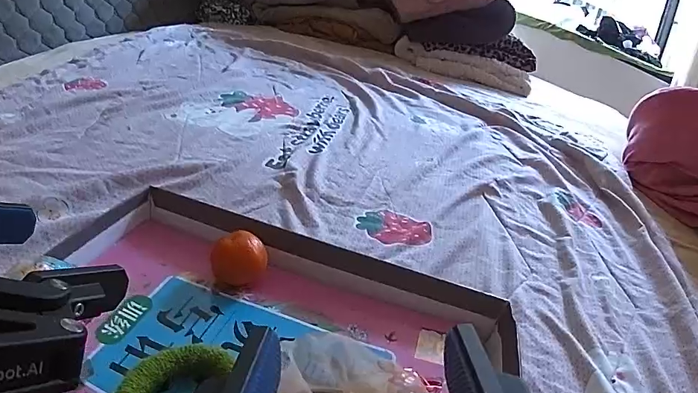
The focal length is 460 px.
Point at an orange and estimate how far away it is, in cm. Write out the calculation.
Position in the image: (240, 255)
Endpoints: (226, 236), (251, 284)
Size in pixels = √((251 − 226)² + (284 − 236)²) = 54 px
Real size ≈ 3.7 cm
Distance from the camera = focal length × real size / size in pixels = 460 × 3.7 / 54 = 31.5 cm
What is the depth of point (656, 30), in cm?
278.0
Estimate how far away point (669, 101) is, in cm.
69.5
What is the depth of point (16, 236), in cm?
16.9
